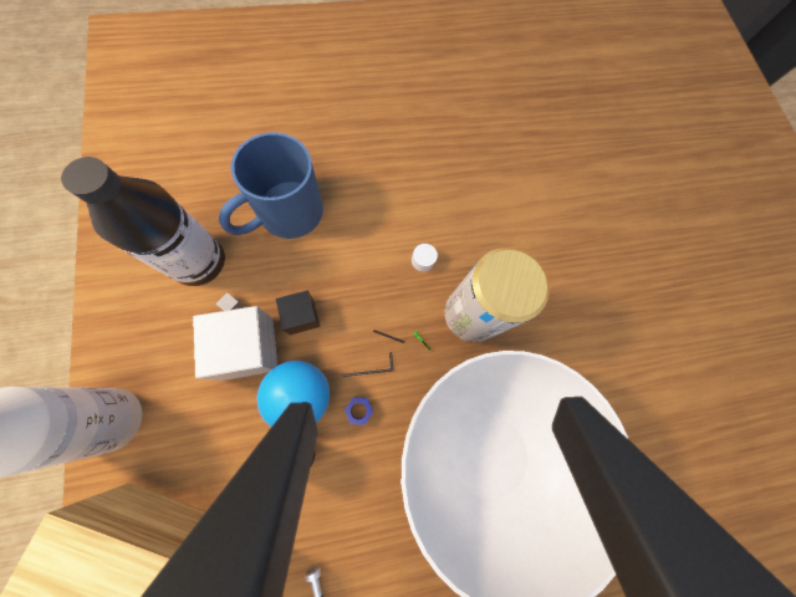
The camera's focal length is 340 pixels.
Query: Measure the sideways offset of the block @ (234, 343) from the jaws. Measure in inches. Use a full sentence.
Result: I need to move sideways to line up with the block @ (234, 343), and the move is 6.3 in left.
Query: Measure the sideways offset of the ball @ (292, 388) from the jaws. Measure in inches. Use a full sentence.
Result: I need to move sideways to line up with the ball @ (292, 388), and the move is 4.0 in left.
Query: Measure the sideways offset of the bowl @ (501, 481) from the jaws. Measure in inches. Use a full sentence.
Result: I need to move sideways to line up with the bowl @ (501, 481), and the move is 3.8 in right.
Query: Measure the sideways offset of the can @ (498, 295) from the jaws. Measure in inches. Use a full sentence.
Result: I need to move sideways to line up with the can @ (498, 295), and the move is 2.8 in right.
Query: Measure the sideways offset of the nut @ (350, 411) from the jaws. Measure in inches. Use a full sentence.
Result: I need to move sideways to line up with the nut @ (350, 411), and the move is 2.3 in left.
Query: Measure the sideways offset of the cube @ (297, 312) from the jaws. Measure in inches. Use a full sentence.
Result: I need to move sideways to line up with the cube @ (297, 312), and the move is 4.4 in left.
